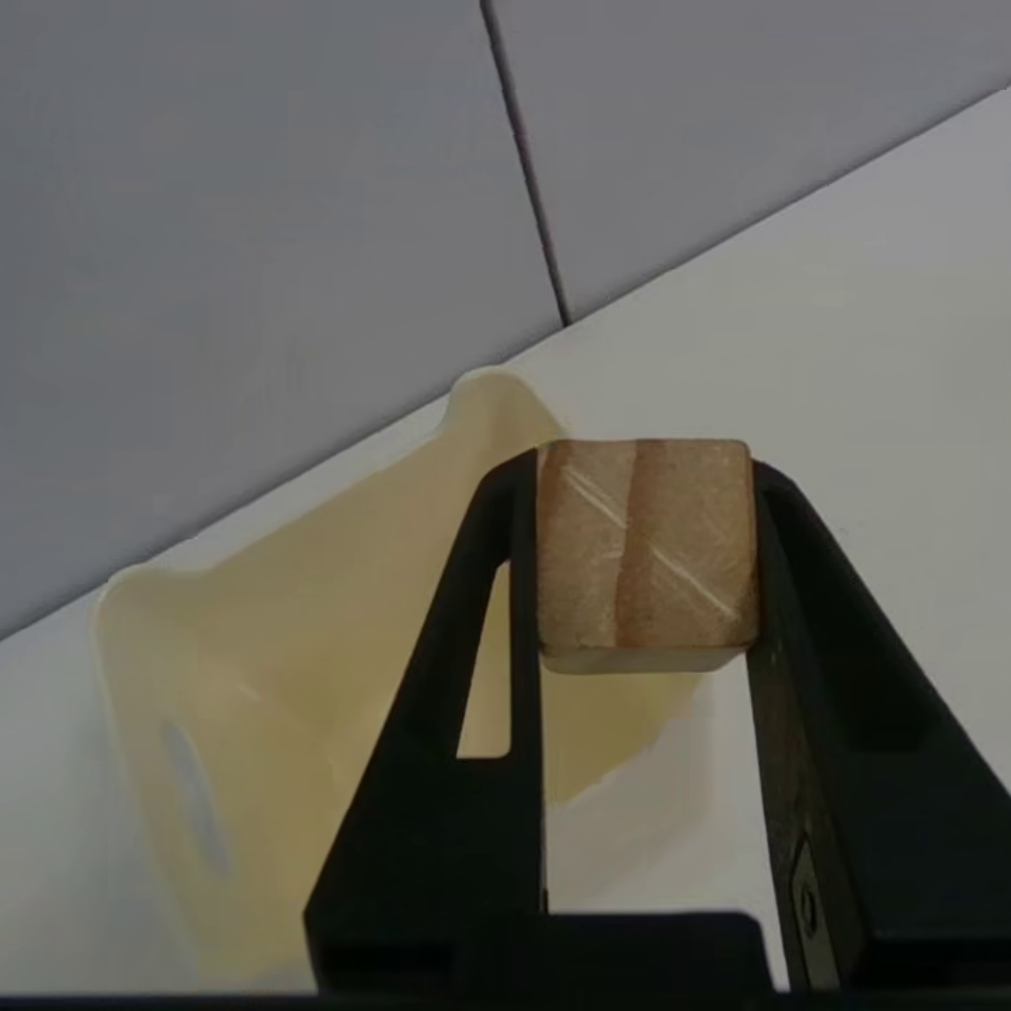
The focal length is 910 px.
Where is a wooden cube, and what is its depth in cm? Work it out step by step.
Location: (646, 546)
Endpoints: (535, 556), (756, 556)
Size in the image = 756 − 535 = 221 px
True size ≈ 2.7 cm
Depth = focal length × true size ÷ size in the image = 910 × 2.7 ÷ 221 = 11.1 cm
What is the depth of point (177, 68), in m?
0.238
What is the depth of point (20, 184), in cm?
24.0
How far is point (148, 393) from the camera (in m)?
0.312
